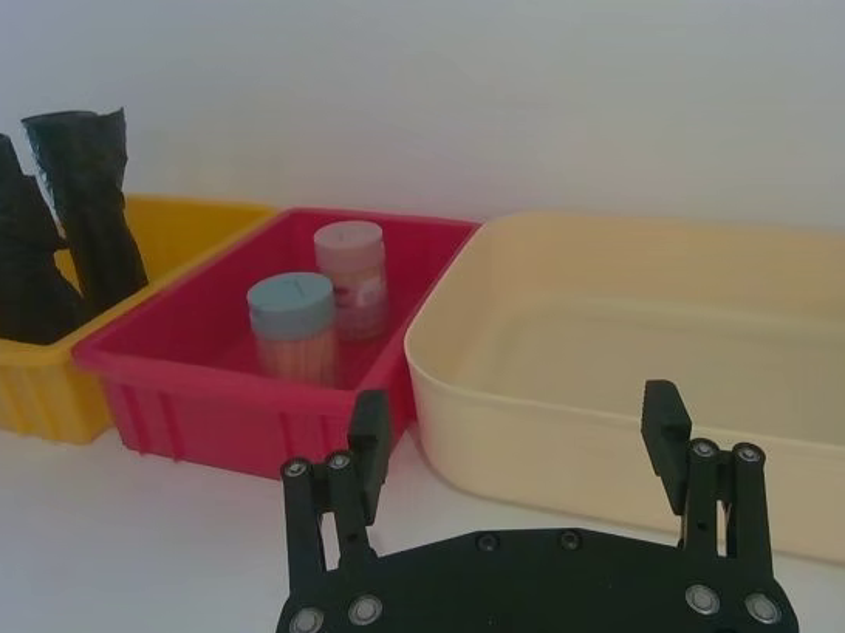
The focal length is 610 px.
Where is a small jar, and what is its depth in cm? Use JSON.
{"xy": [293, 305], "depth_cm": 34.8}
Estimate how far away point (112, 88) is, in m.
0.58
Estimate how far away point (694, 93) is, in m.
0.47
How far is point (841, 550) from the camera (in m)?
0.28
